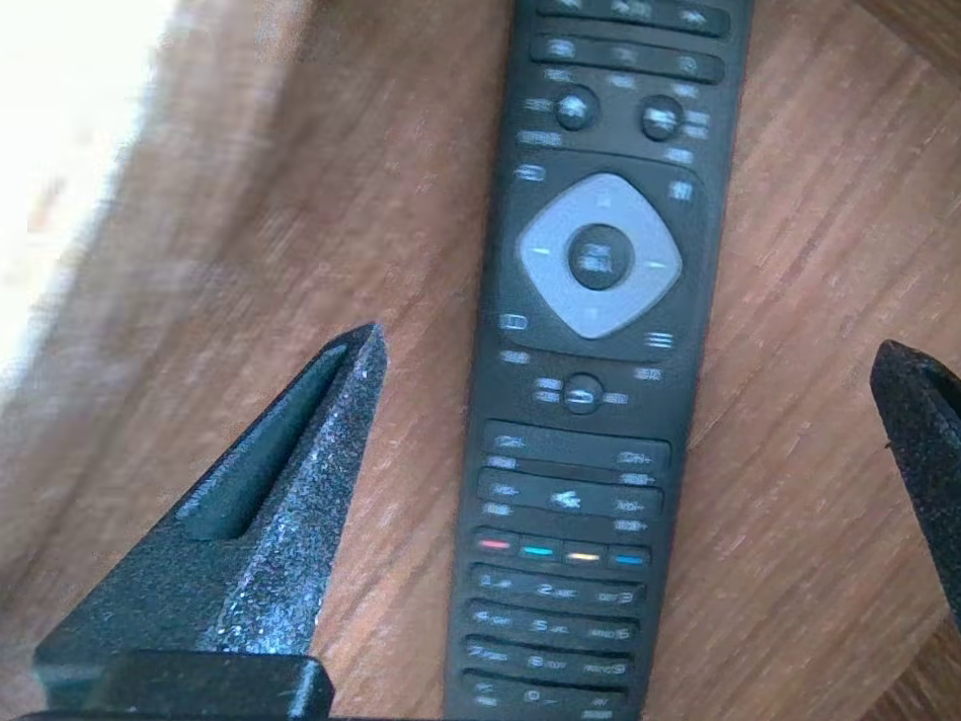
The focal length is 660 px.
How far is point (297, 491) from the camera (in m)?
0.085
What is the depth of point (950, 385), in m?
0.106
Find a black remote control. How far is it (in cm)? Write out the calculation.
Location: (592, 333)
Edge pixels: (476, 344), (697, 371)
Size in pixels = √((697 - 476)² + (371 - 344)²) = 223 px
Physical size ≈ 4.8 cm
Depth = focal length × physical size / size in pixels = 660 × 4.8 / 223 = 14.2 cm
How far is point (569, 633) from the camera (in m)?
0.151
